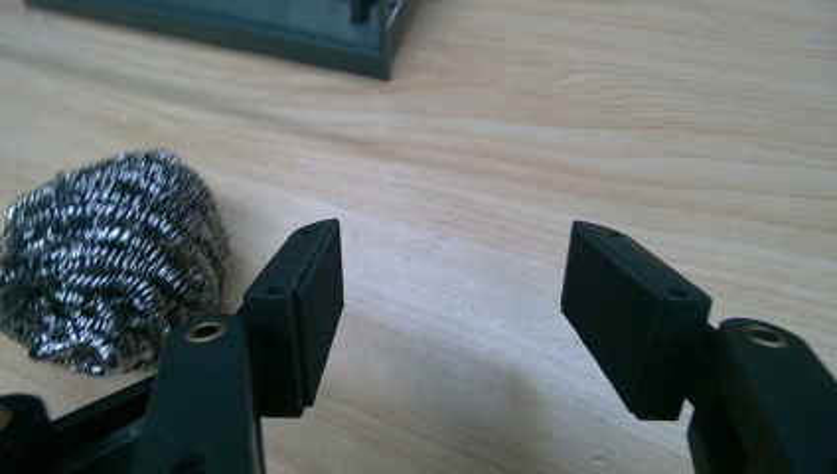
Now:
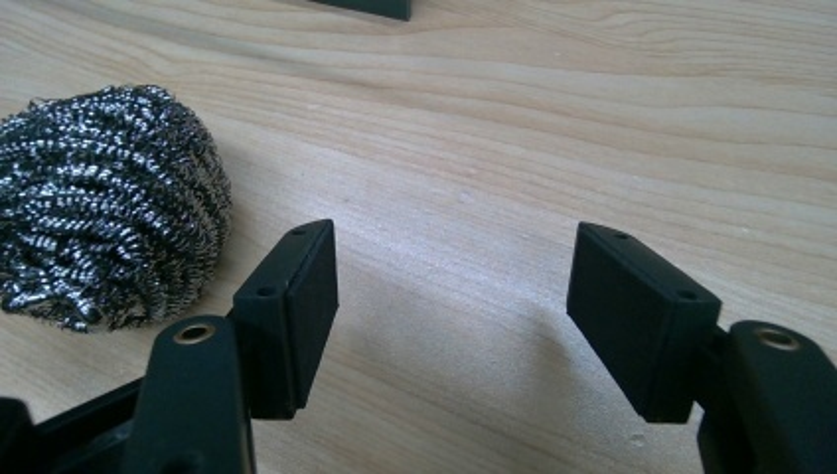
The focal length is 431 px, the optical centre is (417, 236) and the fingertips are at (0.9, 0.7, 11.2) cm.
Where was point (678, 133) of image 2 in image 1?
[629, 180]
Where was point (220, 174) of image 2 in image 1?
[220, 228]
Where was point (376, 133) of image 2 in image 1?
[360, 185]
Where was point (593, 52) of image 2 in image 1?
[554, 108]
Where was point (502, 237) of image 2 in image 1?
[475, 278]
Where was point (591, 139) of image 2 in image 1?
[553, 187]
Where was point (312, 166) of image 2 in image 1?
[303, 217]
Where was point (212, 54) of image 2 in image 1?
[210, 114]
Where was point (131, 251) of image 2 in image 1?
[146, 302]
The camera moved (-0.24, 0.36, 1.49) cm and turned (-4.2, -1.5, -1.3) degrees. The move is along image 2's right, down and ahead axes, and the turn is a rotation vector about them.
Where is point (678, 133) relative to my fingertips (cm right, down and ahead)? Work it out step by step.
Same point in image 1: (629, 180)
Lens distortion: small
With the camera's turn undone = (629, 180) rotated by (4.2, 1.5, 1.3) degrees = (647, 152)
Disparity in x = 647 - 678 = -31 px
Pixels from centre = 647 - 417 = 230 px
Depth = (focal length · move right - pixels from centre · move ahead) / disparity = (431 · (-0.24) - 230 · 1.49) / (-31) = (-103.44 - 342.7) / (-31) = -446.14 / (-31) = 14.4 cm
Right of the camera = (x - centre x) · depth / focal length = (678 - 417) · 14.4 / 431 = 8.7 cm
Down from the camera = (y - centre y) · depth / focal length = (133 - 236) · 14.4 / 431 = -3.4 cm
Offset = (right, down, depth) - fingertips = (8.7, -3.4, 14.4) - (0.9, 0.7, 11.2) = (7.8, -4.1, 3.2) cm
Between the fingers? no
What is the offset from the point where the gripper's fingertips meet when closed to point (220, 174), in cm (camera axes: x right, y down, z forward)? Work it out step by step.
Same point in image 1: (220, 228)
Lens distortion: small
With the camera's turn undone = (220, 228) rotated by (4.2, 1.5, 1.3) degrees = (233, 192)
Disparity in y = 192 - 174 = 18 px
Pixels from centre = 192 - 236 = -44 px
Depth = (focal length · move down - pixels from centre · move ahead) / disparity = (431 · 0.36 - (-44) · 1.49) / 18 = (155.16 - (-65.56)) / 18 = 220.72 / 18 = 12.3 cm
Right of the camera = (x - centre x) · depth / focal length = (220 - 417) · 12.3 / 431 = -5.6 cm
Down from the camera = (y - centre y) · depth / focal length = (174 - 236) · 12.3 / 431 = -1.8 cm
Offset = (right, down, depth) - fingertips = (-5.6, -1.8, 12.3) - (0.9, 0.7, 11.2) = (-6.5, -2.5, 1.1) cm
Between the fingers? no
